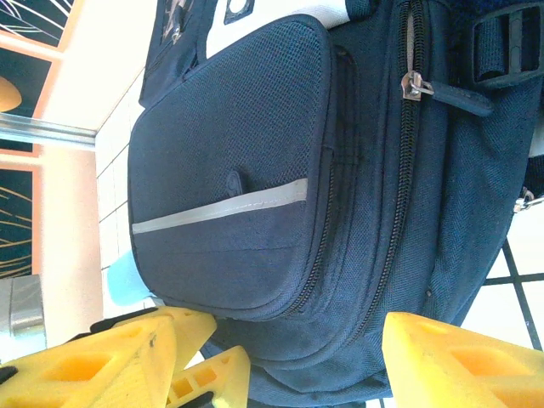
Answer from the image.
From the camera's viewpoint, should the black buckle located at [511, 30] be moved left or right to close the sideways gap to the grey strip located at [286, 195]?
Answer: left
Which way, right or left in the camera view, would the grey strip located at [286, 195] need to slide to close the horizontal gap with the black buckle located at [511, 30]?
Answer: right
